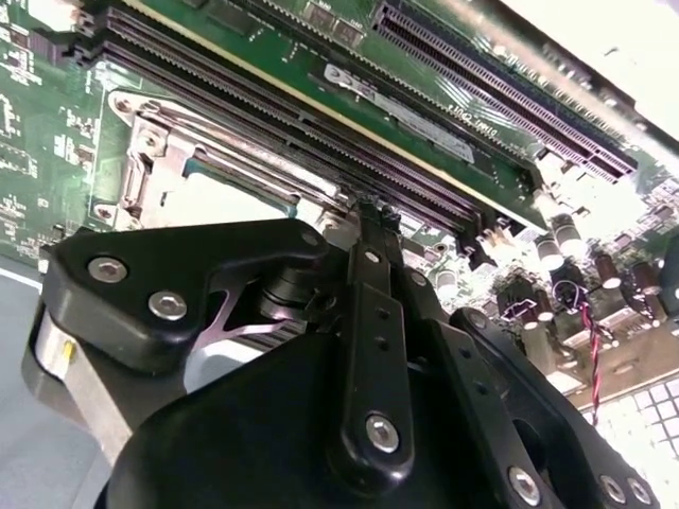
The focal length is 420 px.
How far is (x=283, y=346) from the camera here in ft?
0.263

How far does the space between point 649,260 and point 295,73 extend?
151mm

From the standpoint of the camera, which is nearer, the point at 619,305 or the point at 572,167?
the point at 572,167

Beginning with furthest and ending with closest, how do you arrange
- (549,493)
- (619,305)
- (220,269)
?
(619,305) > (220,269) > (549,493)

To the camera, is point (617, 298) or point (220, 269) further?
point (617, 298)

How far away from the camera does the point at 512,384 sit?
100mm

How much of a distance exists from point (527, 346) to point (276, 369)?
0.155m

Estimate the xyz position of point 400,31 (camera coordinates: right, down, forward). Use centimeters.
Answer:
(1.6, -5.5, 10.5)

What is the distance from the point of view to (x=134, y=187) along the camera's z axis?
0.157m

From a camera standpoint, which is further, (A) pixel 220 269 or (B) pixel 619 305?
(B) pixel 619 305

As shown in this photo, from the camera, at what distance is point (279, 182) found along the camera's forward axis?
0.151 metres

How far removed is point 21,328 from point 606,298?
25.7cm

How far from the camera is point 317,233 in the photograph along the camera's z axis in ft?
0.380

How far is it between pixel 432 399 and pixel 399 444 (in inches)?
0.91

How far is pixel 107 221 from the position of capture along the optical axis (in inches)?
7.05

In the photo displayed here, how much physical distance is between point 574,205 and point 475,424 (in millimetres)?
108

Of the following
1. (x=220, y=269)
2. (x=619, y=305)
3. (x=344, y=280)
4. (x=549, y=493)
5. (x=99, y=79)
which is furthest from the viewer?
(x=619, y=305)

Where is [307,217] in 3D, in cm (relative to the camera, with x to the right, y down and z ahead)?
(-1.1, -1.3, 15.7)

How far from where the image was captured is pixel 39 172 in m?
0.164

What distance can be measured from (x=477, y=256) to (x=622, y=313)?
66mm

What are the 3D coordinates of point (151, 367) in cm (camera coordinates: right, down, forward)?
(-3.1, 1.9, 7.0)

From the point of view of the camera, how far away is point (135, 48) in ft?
0.406

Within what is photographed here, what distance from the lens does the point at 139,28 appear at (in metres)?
0.116
